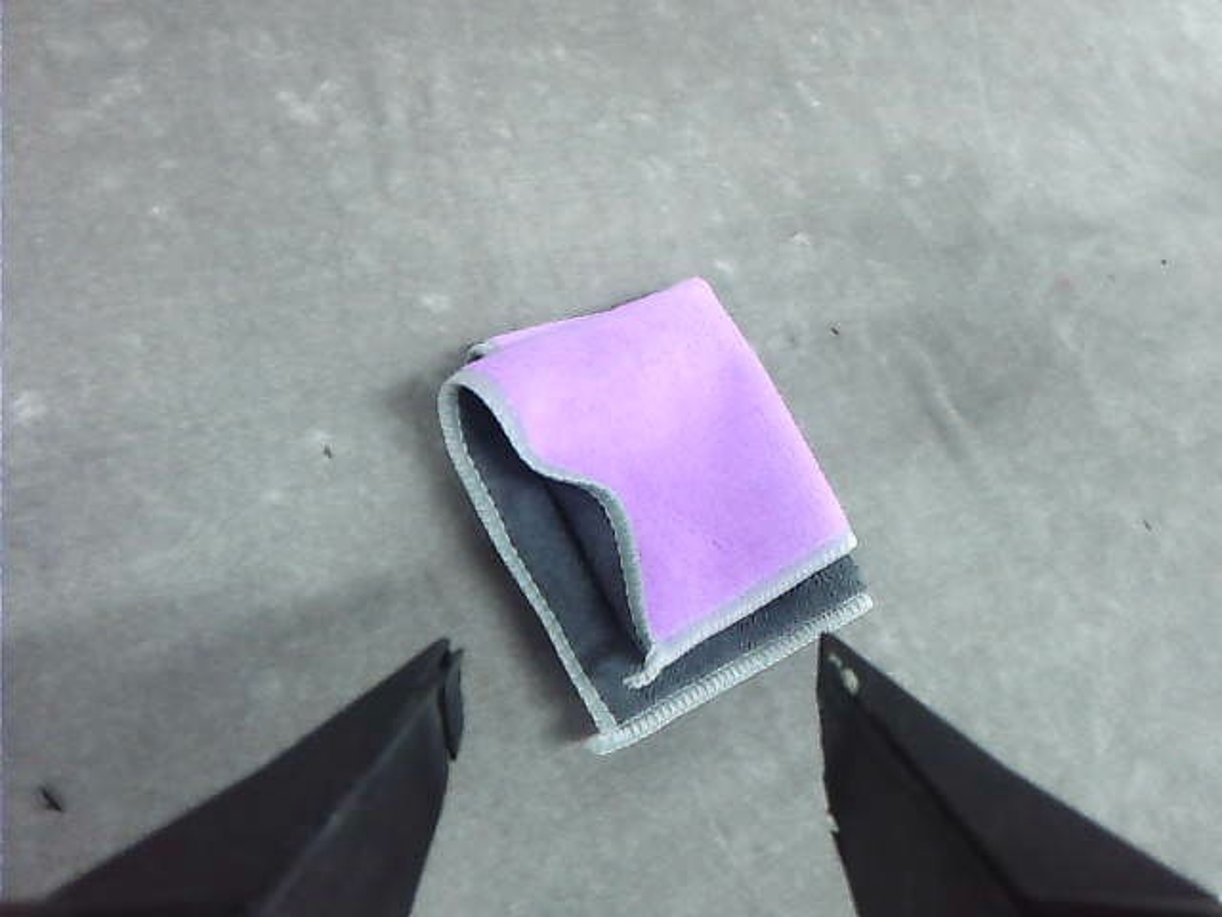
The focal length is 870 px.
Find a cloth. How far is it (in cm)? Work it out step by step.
Position in the image: (659, 490)
Edge pixels: (564, 319), (743, 680)
Apparent size = sqrt((743 - 564)**2 + (680 - 319)**2) = 403 px
Actual size ~ 13.5 cm
Distance from the camera = focal length * actual size / apparent size = 870 * 13.5 / 403 = 29.1 cm
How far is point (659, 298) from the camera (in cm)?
32.2
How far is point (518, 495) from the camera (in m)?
0.274
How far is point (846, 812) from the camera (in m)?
0.112
